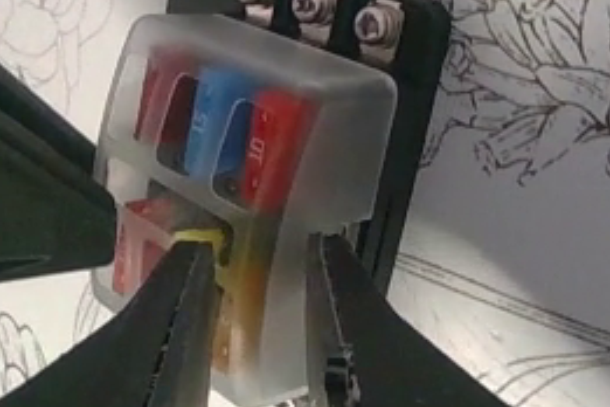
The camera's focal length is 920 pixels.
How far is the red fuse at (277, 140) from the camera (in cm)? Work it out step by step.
Actual size ≈ 1.9 cm
Endpoints: (268, 210), (285, 92)
Size in the image = sqrt((285 - 268)^2 + (210 - 92)^2) = 119 px
Distance = focal length * actual size / size in the image = 920 * 1.9 / 119 = 14.7 cm
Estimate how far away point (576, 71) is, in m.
0.14
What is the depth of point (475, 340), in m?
0.16
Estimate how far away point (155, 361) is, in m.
0.09
